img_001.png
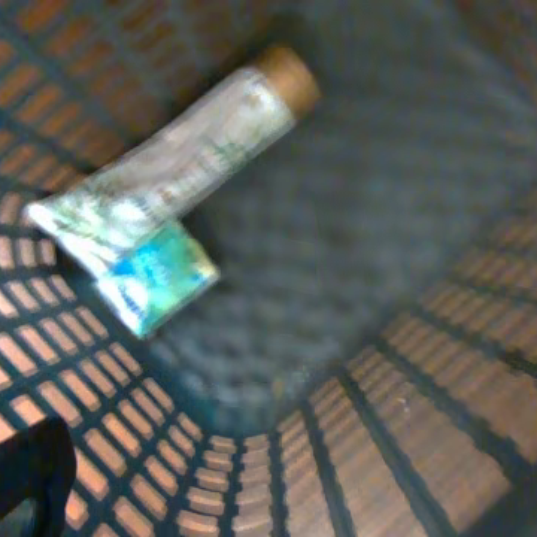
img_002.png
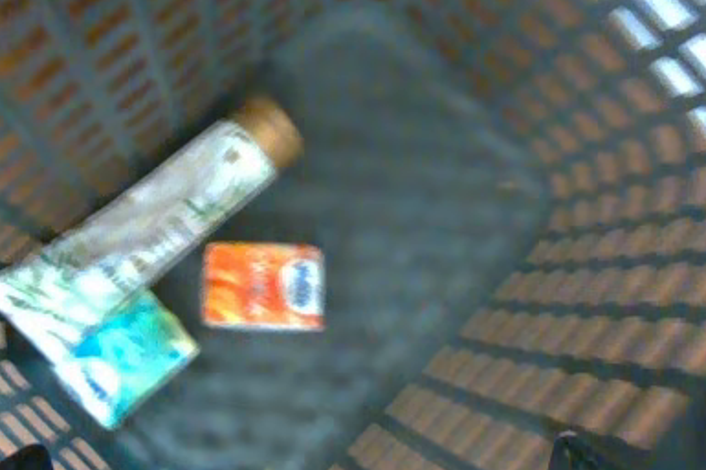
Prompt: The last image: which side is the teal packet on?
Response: left

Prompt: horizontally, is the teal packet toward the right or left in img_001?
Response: left

